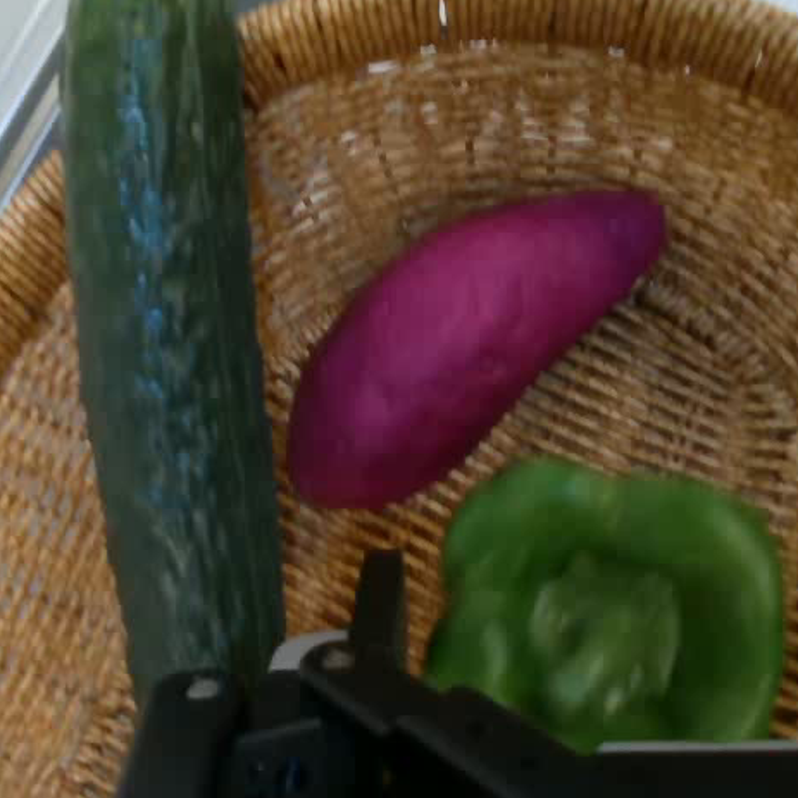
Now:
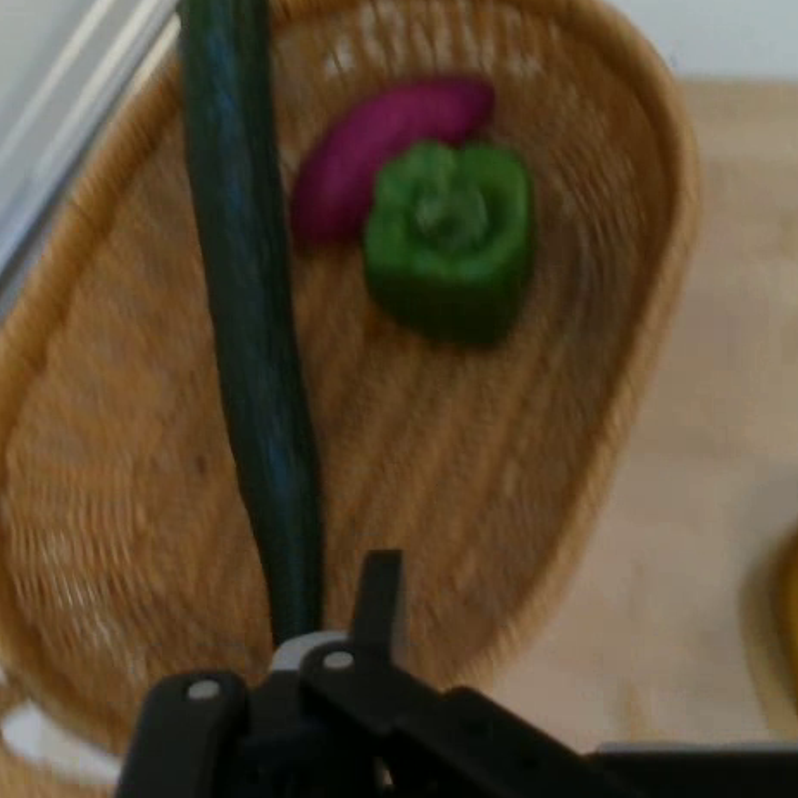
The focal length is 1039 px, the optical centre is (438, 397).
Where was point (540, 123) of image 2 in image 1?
[749, 279]
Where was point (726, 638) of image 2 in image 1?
out of view
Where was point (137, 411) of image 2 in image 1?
[26, 762]
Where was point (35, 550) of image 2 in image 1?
out of view
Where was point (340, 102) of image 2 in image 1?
[376, 210]
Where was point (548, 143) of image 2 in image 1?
[764, 320]
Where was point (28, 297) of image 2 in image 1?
out of view
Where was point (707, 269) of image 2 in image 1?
out of view
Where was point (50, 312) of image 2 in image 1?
out of view
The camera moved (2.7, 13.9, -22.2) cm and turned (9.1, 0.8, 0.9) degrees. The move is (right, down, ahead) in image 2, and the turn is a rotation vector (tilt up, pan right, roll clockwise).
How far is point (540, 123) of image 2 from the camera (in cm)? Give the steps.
Match in image 1: (749, 279)
Lens distortion: small
Corrected for the turn = (749, 279) rotated by (-9.1, -0.8, -0.9) degrees = (731, 440)
Shift in y = 440 - 123 = 317 px
Pixels from centre = 440 - 397 = 43 px
Depth = (focal length * move down - pixels from centre * move ahead) / shift = (1039 * 13.9 - 43 * (-22.2)) / 317 = (14442.1 - (-954.6)) / 317 = 15396.7 / 317 = 48.6 cm
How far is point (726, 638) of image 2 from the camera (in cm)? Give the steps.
Match in image 1: out of view, so can't triangulate
Estimated depth: about 40.8 cm
